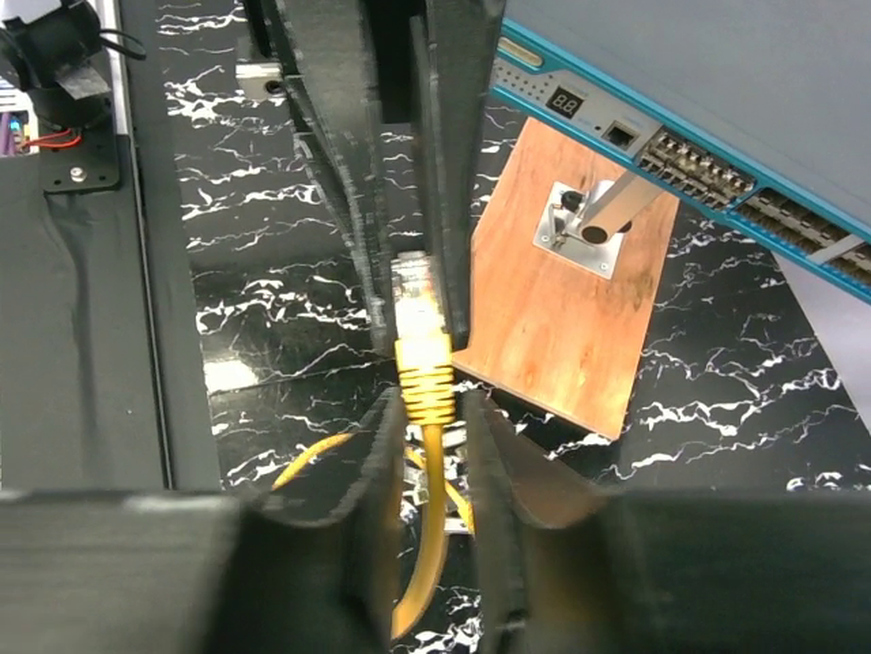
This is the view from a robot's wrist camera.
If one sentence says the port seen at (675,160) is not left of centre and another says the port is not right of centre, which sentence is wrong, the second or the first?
the second
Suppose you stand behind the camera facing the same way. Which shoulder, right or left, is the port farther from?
left
